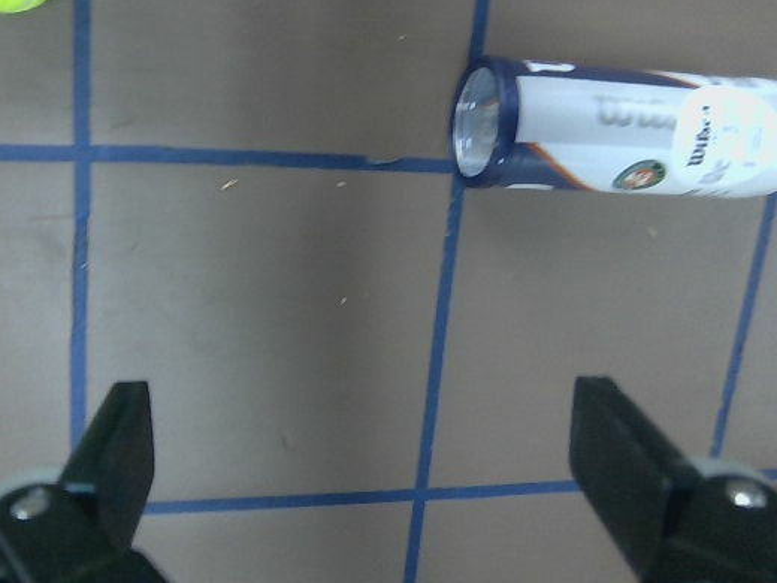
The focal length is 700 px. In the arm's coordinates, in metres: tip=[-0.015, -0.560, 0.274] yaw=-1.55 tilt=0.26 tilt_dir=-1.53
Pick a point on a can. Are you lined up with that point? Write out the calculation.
Can: pixel (535, 126)
Going straight down, the gripper lands at: (217, 194)
Gap right in the image ~ 0.166 m
Gap up in the image ~ 0.043 m
Image right, in the arm's axes = (cos(yaw), sin(yaw)) = (cos(-1.55), sin(-1.55)) = (0.021, -1.000)
Image up, in the arm's axes = (-sin(yaw), cos(yaw)) = (1.000, 0.021)
Move = gap right * image right + gap up * image up = 0.166 * (0.021, -1.000) + 0.043 * (1.000, 0.021) = (0.046, -0.165) m
Target = tip + move = (-0.015, -0.560) + (0.046, -0.165) = (0.031, -0.725) m
Distance to move = sqrt(0.046**2 + (-0.165)**2) = 0.171 m
Lined up (within 0.02 m)? 0.171 >= 0.02, so no
